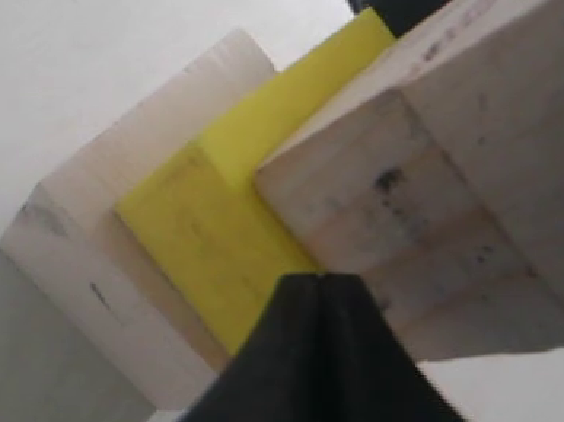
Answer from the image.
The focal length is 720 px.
<question>Assess if the spot at pixel x=111, y=387 is at a larger distance from the camera than the spot at pixel x=503, y=88. (yes/no)</question>
<answer>Yes</answer>
<question>Relative to the spot at pixel x=376, y=374, how far back does the spot at pixel x=94, y=232 sit (mm)? Reply in plain English.</question>
<answer>Seen from the camera, the spot at pixel x=94, y=232 lies further off than the spot at pixel x=376, y=374 by about 101 millimetres.</answer>
<question>Which has the larger depth value, the spot at pixel x=94, y=21 or the spot at pixel x=548, y=150? Reply in plain English.</question>
<answer>Between the spot at pixel x=94, y=21 and the spot at pixel x=548, y=150, the greater distance from the camera belongs to the spot at pixel x=94, y=21.</answer>
<question>What's the distance from my viewpoint to the spot at pixel x=356, y=351 (mm)? Reply in plain English.</question>
<answer>The spot at pixel x=356, y=351 appears at a camera distance of 91 millimetres.</answer>
<question>Distance between the spot at pixel x=94, y=21 and the spot at pixel x=503, y=88 please
Answer in mm. Reply in plain English.</question>
<answer>The real-world distance between the spot at pixel x=94, y=21 and the spot at pixel x=503, y=88 is approximately 233 millimetres.</answer>
